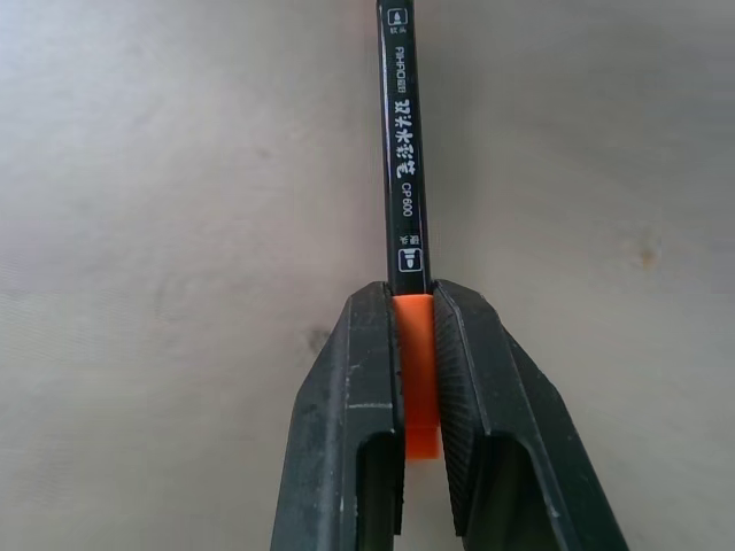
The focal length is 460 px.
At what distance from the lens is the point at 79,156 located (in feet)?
0.355

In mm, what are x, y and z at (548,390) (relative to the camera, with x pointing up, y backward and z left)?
(-16, -66, -26)

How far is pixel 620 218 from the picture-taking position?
115 mm

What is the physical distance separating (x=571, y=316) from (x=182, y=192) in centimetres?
9.5

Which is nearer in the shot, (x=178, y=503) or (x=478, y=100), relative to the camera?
(x=178, y=503)

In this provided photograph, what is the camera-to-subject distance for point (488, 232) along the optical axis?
0.350 ft

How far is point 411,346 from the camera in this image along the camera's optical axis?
0.288ft

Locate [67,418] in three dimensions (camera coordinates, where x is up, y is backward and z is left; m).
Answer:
(-0.028, -0.089, 0.060)

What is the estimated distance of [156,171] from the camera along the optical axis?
10.8 centimetres

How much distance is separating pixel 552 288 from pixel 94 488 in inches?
4.06

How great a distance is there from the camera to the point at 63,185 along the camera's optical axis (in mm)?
105

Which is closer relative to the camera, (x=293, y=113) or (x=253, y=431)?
(x=253, y=431)

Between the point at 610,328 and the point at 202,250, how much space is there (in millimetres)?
95

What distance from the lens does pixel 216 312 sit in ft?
0.322

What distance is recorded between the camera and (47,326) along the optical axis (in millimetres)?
95

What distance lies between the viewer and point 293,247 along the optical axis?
0.339 ft

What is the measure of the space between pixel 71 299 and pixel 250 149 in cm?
5.2

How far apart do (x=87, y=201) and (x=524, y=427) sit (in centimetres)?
10.4

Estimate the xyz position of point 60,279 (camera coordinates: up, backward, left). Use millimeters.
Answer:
(0, -98, 67)

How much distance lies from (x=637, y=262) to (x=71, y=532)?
5.26 inches
